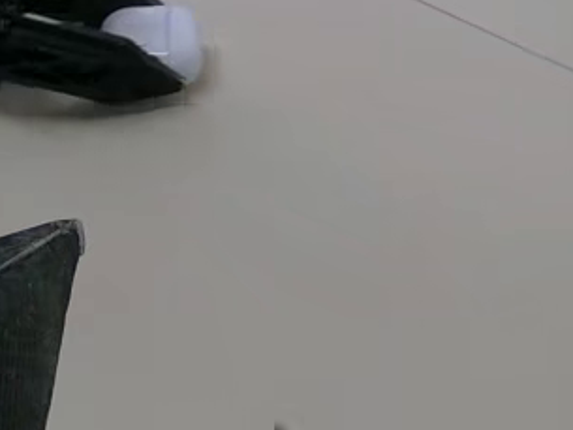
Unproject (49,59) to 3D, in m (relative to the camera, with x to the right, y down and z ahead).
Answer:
(-0.092, -0.061, 0.279)

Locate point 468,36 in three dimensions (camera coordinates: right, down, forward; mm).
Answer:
(89, -88, 354)

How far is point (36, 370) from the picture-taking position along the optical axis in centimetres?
8.6

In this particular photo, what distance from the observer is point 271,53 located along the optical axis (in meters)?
0.338

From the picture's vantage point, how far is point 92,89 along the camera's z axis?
28.7 cm

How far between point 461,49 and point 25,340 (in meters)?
0.300

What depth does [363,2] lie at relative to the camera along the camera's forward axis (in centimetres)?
38.2

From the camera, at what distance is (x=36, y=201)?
0.836ft

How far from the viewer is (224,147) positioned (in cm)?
28.4

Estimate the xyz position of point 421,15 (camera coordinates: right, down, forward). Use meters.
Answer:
(0.070, -0.103, 0.371)

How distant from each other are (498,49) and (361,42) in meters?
0.065

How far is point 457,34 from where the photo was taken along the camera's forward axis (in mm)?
356

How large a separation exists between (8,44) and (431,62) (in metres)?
0.184

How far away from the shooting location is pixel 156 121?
0.295 meters

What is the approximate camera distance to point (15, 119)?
29.1 centimetres
